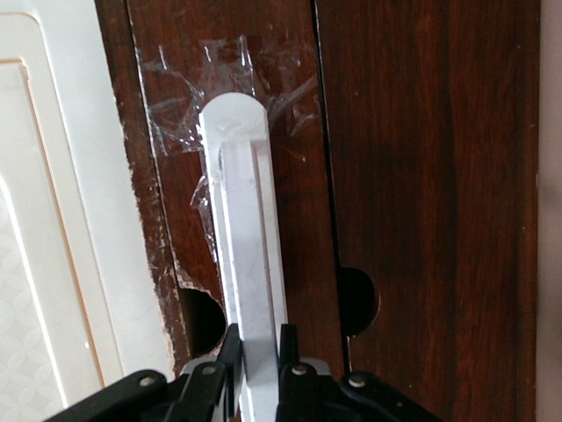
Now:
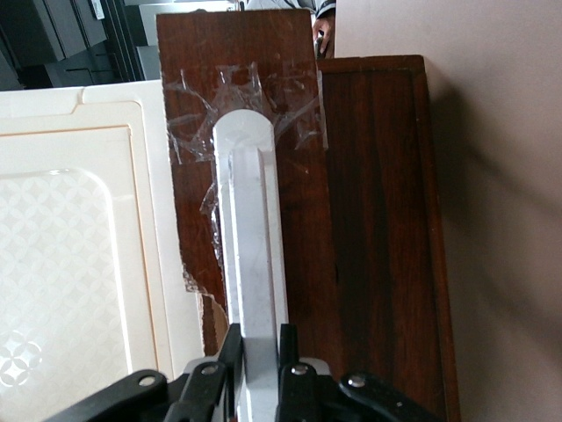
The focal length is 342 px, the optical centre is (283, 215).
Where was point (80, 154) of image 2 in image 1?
out of view
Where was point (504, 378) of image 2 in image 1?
out of view
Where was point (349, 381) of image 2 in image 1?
on the gripper
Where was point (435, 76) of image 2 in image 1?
out of view
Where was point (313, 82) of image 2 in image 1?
moved
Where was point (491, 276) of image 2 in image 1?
out of view
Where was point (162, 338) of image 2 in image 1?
hidden
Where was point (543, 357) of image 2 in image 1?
out of view
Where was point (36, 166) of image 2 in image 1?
out of view
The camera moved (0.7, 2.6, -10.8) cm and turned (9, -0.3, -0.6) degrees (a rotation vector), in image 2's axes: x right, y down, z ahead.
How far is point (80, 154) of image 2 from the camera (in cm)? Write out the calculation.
In image 1: out of view, so can't triangulate
Estimated depth ≈ 27.1 cm
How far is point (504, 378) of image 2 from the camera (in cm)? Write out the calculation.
In image 1: out of view, so can't triangulate
Estimated depth ≈ 24.1 cm
